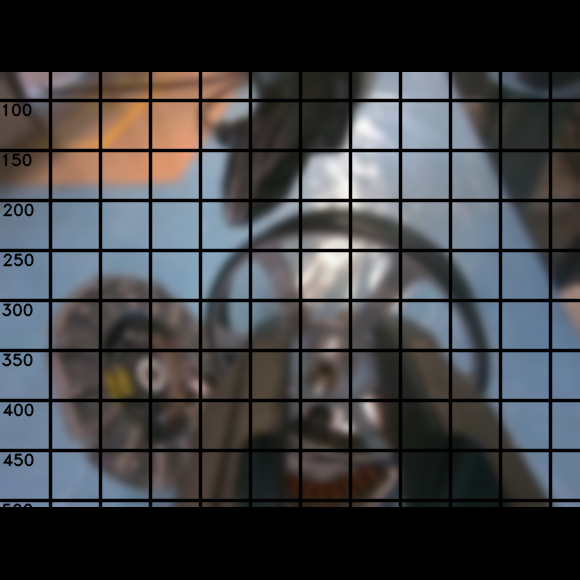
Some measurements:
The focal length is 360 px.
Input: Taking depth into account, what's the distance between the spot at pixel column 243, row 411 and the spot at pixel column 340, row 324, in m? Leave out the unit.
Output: 0.049
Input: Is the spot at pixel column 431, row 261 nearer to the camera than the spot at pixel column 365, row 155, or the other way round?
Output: spot at pixel column 431, row 261
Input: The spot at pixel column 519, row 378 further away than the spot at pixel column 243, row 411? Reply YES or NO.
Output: YES.
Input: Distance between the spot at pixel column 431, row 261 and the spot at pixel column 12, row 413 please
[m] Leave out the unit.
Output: 0.281
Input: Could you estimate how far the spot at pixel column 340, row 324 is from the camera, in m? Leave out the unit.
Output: 0.105
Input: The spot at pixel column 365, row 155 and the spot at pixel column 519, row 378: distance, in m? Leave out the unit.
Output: 0.290
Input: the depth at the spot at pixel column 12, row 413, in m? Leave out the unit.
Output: 0.237
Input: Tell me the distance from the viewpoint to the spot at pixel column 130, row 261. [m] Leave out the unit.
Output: 0.326
